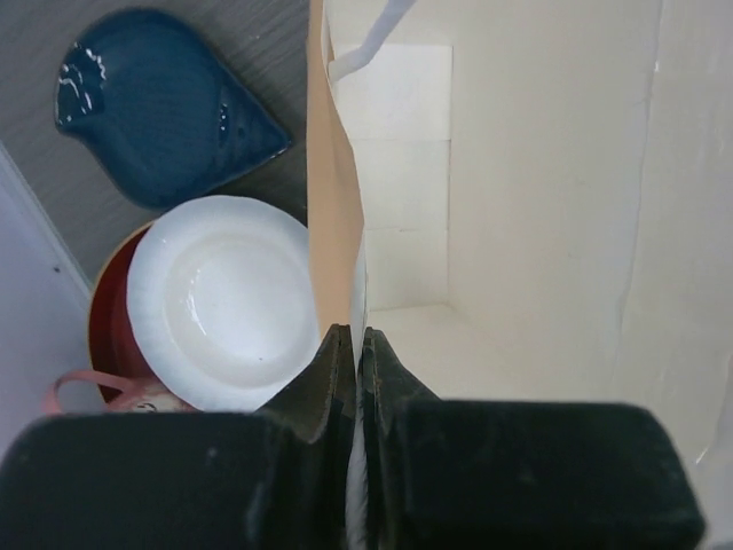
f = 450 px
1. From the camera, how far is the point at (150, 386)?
The camera is separated from the point at (150, 386) by 430 mm.
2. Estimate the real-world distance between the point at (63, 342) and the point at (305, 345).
The 3D distance between the point at (63, 342) and the point at (305, 345) comes to 290 mm.
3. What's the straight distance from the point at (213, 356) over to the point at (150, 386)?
The point at (213, 356) and the point at (150, 386) are 69 mm apart.
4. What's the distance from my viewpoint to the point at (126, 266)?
In this image, the depth of the point at (126, 266) is roughly 435 mm.
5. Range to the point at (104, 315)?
The point at (104, 315) sits 447 mm from the camera.
